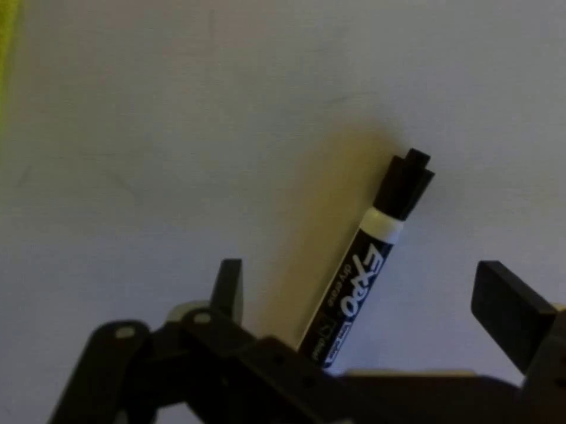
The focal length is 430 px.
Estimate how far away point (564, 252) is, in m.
0.199
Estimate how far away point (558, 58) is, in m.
0.175
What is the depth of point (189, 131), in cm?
18.4
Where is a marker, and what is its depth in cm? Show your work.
Pixel: (408, 177)
Edge pixels: (348, 247), (382, 265)
Span in pixels = sqrt((382 - 348)^2 + (265 - 247)^2) = 38 px
True span ≈ 1.7 cm
Depth = focal length * true span / span in pixels = 430 * 1.7 / 38 = 19.2 cm
